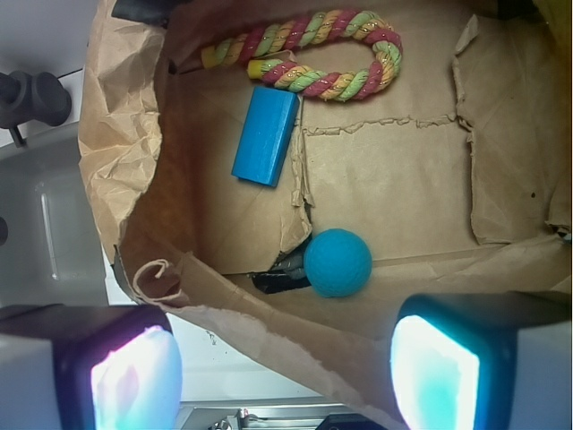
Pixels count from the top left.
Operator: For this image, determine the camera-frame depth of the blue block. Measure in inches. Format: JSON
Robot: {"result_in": 7.6}
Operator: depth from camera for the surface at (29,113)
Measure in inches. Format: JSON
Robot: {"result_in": 9.1}
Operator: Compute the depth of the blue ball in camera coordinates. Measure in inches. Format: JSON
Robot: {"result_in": 6.7}
